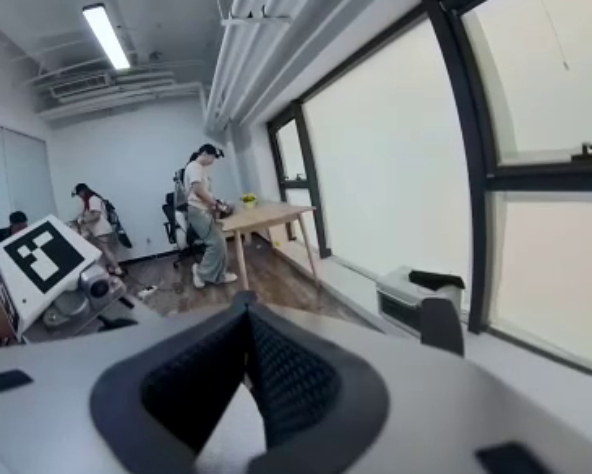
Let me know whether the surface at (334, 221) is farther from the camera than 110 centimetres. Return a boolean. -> true
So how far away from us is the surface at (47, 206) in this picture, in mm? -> 2488 millimetres
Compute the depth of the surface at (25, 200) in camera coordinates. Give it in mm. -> 1970 millimetres
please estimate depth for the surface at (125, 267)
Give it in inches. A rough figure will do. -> 135 inches
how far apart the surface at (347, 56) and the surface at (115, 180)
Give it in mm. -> 3732 millimetres
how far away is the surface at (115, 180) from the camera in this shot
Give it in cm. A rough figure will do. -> 316 centimetres
